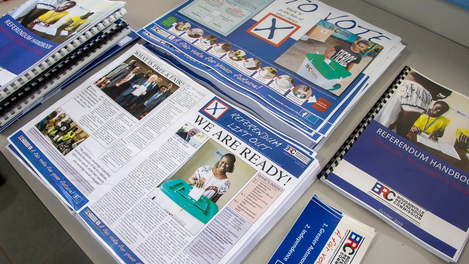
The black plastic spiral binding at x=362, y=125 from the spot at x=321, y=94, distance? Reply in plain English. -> Roughly 90 millimeters.
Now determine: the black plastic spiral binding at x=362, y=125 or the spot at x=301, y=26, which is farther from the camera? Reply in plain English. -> The spot at x=301, y=26 is further away.
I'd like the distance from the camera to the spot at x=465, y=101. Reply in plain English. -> Somewhere near 736 millimeters.
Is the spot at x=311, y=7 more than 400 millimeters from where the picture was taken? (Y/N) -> Y
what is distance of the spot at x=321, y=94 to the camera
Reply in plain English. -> I'd say 739 millimeters.
